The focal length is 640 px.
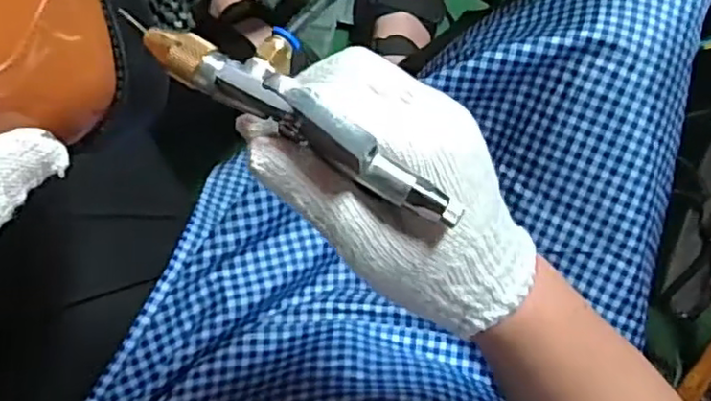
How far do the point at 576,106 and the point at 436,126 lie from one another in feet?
0.774

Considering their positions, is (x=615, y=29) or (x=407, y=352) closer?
(x=615, y=29)

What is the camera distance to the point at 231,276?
1.664 feet

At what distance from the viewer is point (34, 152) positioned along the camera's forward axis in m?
0.224

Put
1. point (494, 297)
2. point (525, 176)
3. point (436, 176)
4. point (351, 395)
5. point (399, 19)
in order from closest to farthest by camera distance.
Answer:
point (436, 176) → point (494, 297) → point (351, 395) → point (525, 176) → point (399, 19)

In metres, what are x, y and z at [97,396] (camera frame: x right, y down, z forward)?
(-0.177, 0.136, 0.489)

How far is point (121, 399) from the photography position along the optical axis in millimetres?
481

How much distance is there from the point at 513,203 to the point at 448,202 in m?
0.256

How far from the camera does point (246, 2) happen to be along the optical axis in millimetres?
838

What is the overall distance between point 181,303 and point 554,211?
283 millimetres

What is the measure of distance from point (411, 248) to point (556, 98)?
10.31 inches

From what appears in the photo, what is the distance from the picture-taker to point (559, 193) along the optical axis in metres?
0.461

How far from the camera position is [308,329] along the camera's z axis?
0.487 meters

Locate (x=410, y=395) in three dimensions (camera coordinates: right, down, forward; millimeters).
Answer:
(38, 126, 422)

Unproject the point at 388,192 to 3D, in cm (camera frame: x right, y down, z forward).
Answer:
(1.3, -0.3, 23.4)

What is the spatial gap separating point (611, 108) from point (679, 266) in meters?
0.424

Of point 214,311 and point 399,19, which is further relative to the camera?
point 399,19

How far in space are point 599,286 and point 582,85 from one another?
0.485 feet

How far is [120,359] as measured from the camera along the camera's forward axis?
1.600ft

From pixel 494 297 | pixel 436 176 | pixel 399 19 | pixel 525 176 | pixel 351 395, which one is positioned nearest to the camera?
pixel 436 176

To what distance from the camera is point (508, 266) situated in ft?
0.887

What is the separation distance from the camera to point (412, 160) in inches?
9.45

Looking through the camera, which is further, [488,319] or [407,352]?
[407,352]
